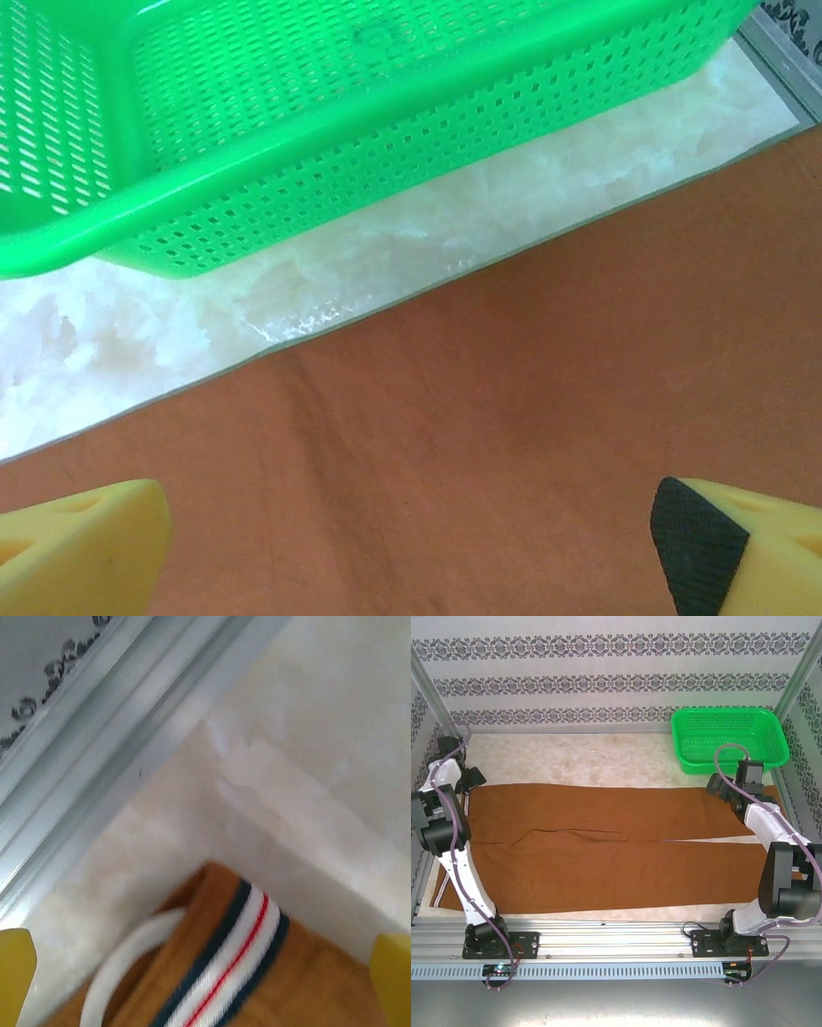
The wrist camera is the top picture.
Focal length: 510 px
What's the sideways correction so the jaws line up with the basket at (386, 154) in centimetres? Left by 1.0 cm
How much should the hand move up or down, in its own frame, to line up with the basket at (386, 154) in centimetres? Up by 4.3 cm
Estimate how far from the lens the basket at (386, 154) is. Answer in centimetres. 19.2 cm
